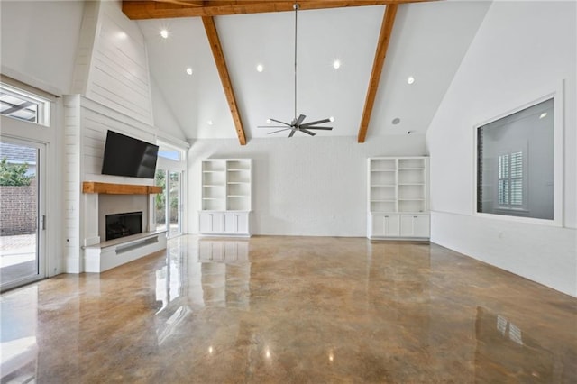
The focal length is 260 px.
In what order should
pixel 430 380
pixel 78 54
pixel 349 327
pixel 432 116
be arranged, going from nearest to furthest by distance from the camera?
pixel 430 380
pixel 349 327
pixel 78 54
pixel 432 116

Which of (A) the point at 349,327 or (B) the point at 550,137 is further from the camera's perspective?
(B) the point at 550,137

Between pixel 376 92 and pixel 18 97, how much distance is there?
6.90 meters

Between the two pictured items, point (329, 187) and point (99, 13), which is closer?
point (99, 13)

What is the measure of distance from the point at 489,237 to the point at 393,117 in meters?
4.01

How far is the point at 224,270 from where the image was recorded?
4617 millimetres

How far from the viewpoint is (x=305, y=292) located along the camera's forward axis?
3.64m

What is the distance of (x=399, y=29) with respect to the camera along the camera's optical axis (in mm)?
5531

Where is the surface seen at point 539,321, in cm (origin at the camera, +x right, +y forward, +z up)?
(271, 283, -140)

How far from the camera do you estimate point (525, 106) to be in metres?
4.47

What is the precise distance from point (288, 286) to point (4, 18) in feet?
16.9

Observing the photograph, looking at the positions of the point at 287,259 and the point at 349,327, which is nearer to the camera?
the point at 349,327

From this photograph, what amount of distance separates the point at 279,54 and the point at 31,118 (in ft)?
15.5

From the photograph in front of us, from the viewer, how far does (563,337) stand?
98.7 inches

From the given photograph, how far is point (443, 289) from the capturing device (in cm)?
374

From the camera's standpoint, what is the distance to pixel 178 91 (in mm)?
7074

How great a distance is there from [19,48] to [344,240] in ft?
24.7

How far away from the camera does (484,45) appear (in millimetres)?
5379

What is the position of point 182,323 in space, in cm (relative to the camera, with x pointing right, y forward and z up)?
(-111, 275, -138)

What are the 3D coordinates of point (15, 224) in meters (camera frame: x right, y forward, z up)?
(-3.91, 3.76, -0.46)

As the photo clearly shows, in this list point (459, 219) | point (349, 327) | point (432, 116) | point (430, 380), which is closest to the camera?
point (430, 380)

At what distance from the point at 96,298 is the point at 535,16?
25.4ft

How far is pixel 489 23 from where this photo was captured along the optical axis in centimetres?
521
